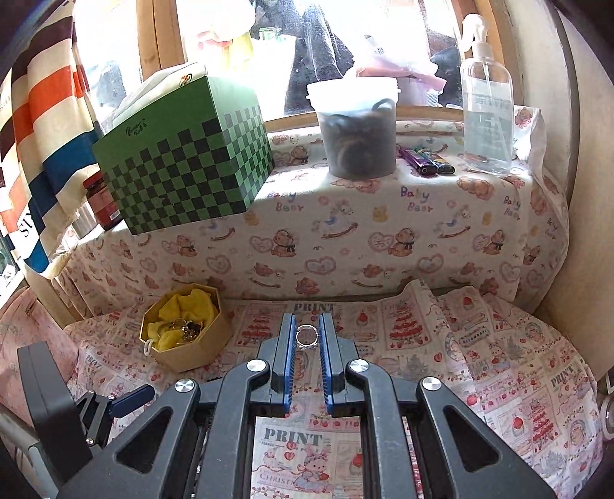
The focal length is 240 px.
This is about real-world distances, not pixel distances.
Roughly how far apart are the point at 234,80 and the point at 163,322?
0.311m

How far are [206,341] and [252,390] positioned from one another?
19.2cm

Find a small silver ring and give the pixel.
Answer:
(306, 339)

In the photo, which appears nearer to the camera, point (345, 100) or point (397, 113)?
point (345, 100)

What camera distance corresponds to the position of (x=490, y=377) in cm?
16.4

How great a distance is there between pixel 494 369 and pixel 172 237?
0.406 metres

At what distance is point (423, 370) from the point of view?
0.635ft

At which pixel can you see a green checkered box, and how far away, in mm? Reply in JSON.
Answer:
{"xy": [184, 161], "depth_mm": 180}

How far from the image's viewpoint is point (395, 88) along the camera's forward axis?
17.1 cm

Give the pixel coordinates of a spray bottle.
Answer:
(486, 111)

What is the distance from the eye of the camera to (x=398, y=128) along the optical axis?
26.9 centimetres

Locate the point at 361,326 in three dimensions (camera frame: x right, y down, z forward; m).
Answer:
(0.062, 0.078, 0.259)

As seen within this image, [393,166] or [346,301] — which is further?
[346,301]

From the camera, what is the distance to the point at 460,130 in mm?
252

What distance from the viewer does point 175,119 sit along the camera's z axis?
15.3cm

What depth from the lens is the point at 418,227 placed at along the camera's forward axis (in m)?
0.231

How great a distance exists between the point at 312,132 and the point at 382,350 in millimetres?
284

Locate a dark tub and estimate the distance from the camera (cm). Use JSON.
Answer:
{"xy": [359, 134], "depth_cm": 19.8}

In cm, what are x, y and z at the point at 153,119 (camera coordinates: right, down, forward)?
(-13.8, -12.5, 15.0)

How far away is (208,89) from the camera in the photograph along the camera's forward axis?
138 mm

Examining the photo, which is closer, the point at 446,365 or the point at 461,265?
the point at 446,365
